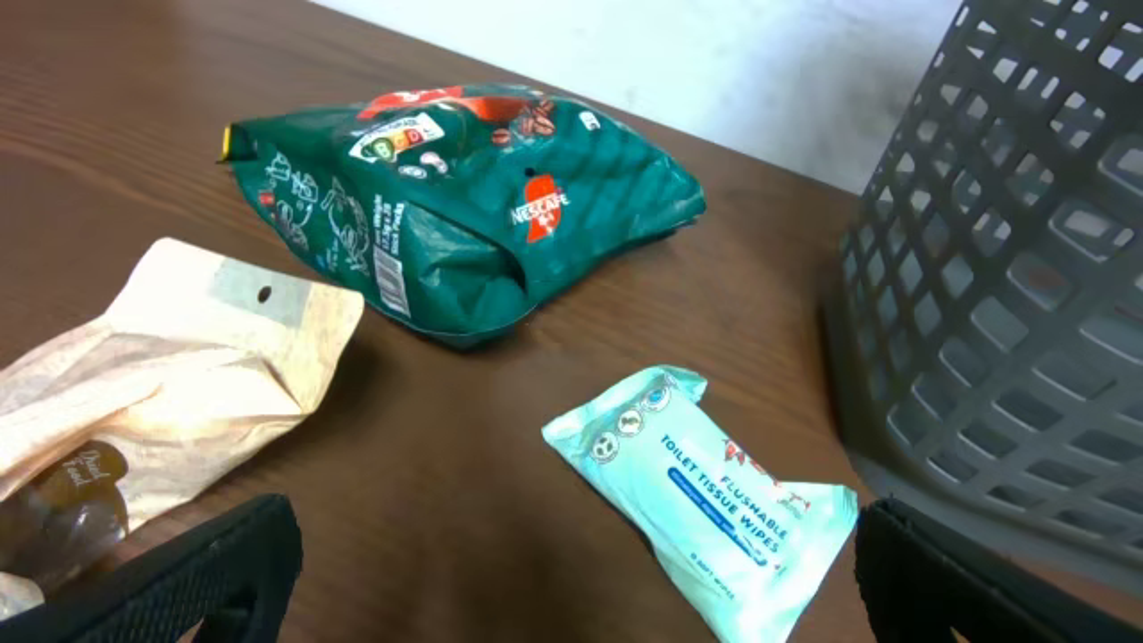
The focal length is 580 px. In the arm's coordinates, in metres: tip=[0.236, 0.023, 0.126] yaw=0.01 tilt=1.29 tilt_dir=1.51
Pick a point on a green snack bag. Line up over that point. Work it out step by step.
Green snack bag: at (454, 195)
Spot straight below the gripper: below the image
Error right in the image ≈ -0.042 m
Error up in the image ≈ 0.196 m
Image right, in the arm's axes = (cos(yaw), sin(yaw)) = (cos(0.01), sin(0.01)) = (1.000, 0.010)
Image up, in the arm's axes = (-sin(yaw), cos(yaw)) = (-0.010, 1.000)
Move = error right × image right + error up × image up = -0.042 × (1.000, 0.010) + 0.196 × (-0.010, 1.000) = (-0.044, 0.196) m
Goal = tip + move = (0.236, 0.023) + (-0.044, 0.196) = (0.192, 0.219) m
Length of the move = √((-0.044)² + 0.196²) = 0.201 m
Lined up already (within 0.02 m)? 0.201 ≥ 0.02, so no
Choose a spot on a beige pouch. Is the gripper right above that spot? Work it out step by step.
Beige pouch: at (156, 393)
Spot straight below the gripper: below the image
Error right in the image ≈ -0.119 m
Error up in the image ≈ 0.076 m
Image right, in the arm's axes = (cos(yaw), sin(yaw)) = (cos(0.01), sin(0.01)) = (1.000, 0.010)
Image up, in the arm's axes = (-sin(yaw), cos(yaw)) = (-0.010, 1.000)
Move = error right × image right + error up × image up = -0.119 × (1.000, 0.010) + 0.076 × (-0.010, 1.000) = (-0.120, 0.075) m
Goal = tip + move = (0.236, 0.023) + (-0.120, 0.075) = (0.116, 0.098) m
Length of the move = √((-0.120)² + 0.075²) = 0.142 m
Lined up (within 0.02 m)? 0.142 ≥ 0.02, so no
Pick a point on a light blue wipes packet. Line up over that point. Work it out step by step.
Light blue wipes packet: at (747, 533)
Spot straight below the gripper: below the image
Error right in the image ≈ 0.095 m
Error up in the image ≈ 0.060 m
Image right, in the arm's axes = (cos(yaw), sin(yaw)) = (cos(0.01), sin(0.01)) = (1.000, 0.010)
Image up, in the arm's axes = (-sin(yaw), cos(yaw)) = (-0.010, 1.000)
Move = error right × image right + error up × image up = 0.095 × (1.000, 0.010) + 0.060 × (-0.010, 1.000) = (0.094, 0.061) m
Goal = tip + move = (0.236, 0.023) + (0.094, 0.061) = (0.330, 0.084) m
Length of the move = √(0.094² + 0.061²) = 0.112 m
Lined up already (within 0.02 m)? 0.112 ≥ 0.02, so no
